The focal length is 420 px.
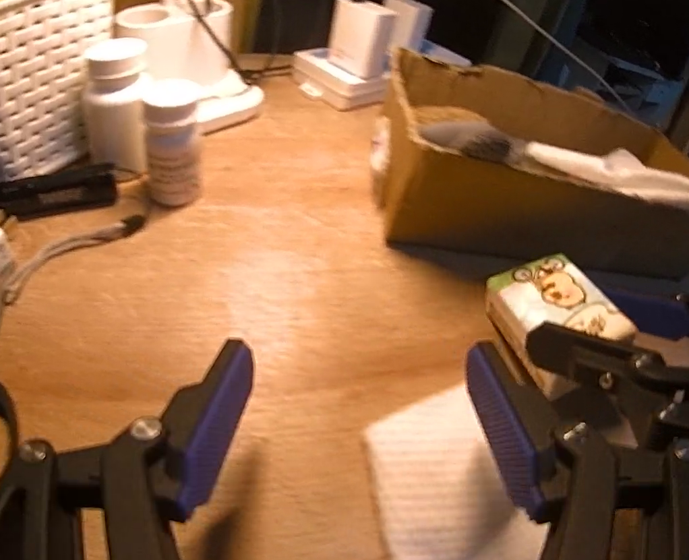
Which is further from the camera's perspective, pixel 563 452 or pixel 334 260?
pixel 334 260

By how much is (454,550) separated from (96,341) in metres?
0.161

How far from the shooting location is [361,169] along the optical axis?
262 millimetres

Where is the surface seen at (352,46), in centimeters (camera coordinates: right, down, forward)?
(0.5, -18.2, 28.6)

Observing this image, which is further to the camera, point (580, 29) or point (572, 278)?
point (580, 29)

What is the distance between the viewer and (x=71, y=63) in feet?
0.557

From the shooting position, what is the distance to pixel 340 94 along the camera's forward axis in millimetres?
300

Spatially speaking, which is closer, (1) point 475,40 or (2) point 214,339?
(2) point 214,339

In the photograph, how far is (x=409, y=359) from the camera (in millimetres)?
178

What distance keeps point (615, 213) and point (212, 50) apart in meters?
0.285

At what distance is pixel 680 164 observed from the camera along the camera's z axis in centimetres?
25.6

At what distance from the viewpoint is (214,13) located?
239 millimetres

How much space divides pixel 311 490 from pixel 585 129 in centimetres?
32.0

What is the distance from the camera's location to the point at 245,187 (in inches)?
9.07

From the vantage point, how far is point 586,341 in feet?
0.412

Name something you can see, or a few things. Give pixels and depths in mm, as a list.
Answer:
- white folded cloth (447, 498): 135 mm

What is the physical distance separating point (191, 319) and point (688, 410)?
18.1 cm

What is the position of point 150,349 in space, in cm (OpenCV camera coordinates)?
(-8.0, 3.0, 15.6)
